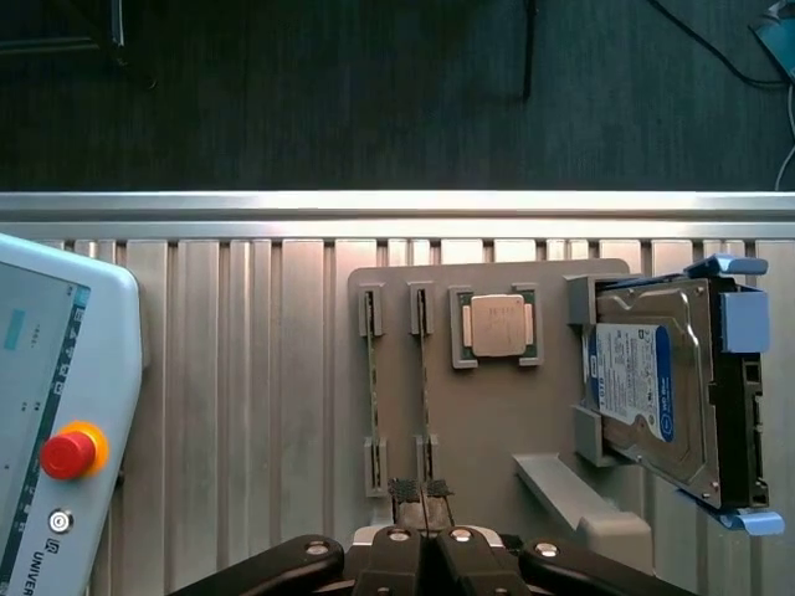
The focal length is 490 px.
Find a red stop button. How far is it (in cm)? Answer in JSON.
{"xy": [67, 456], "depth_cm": 30.6}
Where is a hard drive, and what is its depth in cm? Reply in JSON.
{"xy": [675, 391], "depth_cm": 23.7}
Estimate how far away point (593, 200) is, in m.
0.372
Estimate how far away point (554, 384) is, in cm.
35.8
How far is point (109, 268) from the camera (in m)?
0.329
